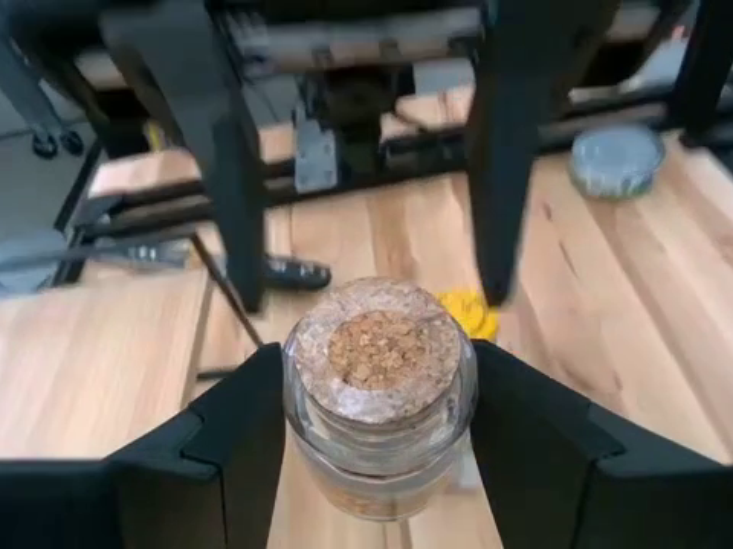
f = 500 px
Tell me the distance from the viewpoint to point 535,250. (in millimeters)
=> 502 mm
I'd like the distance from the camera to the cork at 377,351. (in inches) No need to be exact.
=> 4 in
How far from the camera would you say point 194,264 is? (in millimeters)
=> 559 mm
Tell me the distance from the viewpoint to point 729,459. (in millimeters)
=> 350 mm
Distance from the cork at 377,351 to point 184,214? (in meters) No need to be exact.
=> 0.59 m
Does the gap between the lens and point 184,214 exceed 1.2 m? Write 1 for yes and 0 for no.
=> 0
